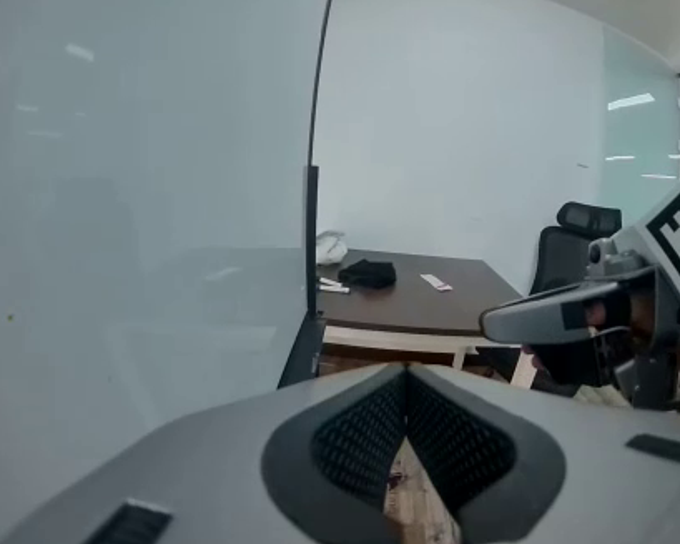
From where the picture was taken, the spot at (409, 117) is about 1.146 m away.
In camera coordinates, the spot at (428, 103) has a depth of 1.097 m.
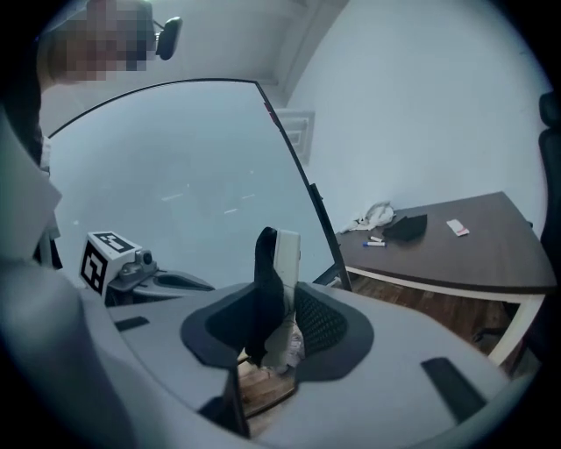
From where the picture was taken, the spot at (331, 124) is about 1.154 m away.
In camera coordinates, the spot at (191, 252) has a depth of 0.277 m.
